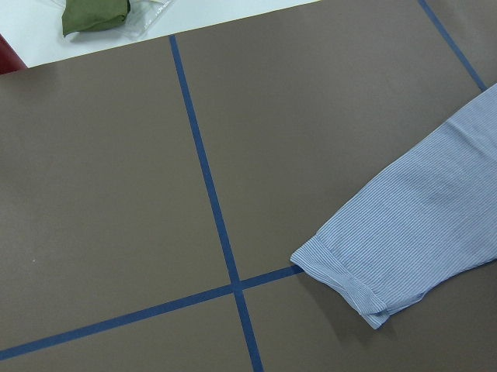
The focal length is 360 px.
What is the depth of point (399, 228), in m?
0.422
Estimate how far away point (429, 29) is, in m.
0.551
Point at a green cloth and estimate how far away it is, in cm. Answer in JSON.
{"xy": [83, 15], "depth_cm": 62.5}
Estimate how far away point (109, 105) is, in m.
0.512
